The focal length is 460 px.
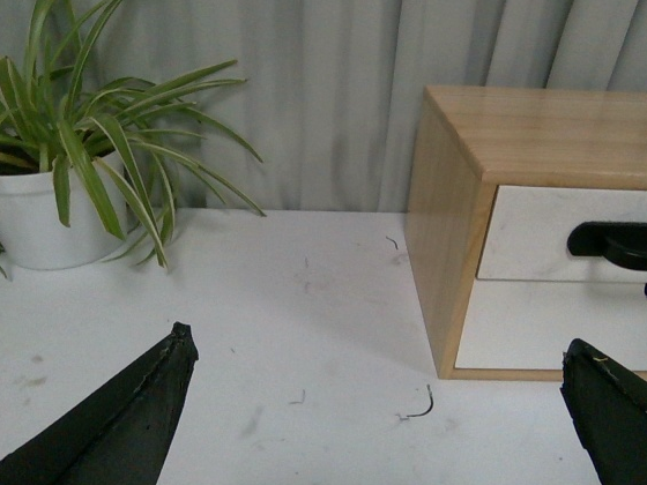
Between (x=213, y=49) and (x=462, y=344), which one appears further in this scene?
(x=213, y=49)

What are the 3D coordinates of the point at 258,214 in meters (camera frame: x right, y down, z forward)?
(-0.097, -0.042, 0.693)

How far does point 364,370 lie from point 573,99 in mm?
374

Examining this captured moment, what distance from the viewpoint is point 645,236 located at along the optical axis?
326 millimetres

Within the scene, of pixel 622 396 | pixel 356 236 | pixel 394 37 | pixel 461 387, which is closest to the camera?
pixel 622 396

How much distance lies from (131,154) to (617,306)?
46.8 centimetres

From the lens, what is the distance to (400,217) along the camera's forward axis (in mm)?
694

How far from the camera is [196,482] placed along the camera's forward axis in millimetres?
340

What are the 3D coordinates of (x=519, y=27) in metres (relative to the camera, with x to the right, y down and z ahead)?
(0.233, -0.256, 0.538)

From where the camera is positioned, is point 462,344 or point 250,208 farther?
point 250,208

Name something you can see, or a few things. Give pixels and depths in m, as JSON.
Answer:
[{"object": "drawer", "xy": [533, 231], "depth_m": 0.334}, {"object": "potted plant", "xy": [30, 214], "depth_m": 0.499}]

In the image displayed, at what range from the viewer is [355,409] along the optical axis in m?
0.397

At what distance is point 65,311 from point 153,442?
0.480 meters

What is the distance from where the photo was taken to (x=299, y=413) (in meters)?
0.393

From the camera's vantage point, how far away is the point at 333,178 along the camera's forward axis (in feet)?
2.215

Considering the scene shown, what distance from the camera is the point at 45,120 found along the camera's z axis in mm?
521

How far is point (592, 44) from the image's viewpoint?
539mm

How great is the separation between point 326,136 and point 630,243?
0.406 m
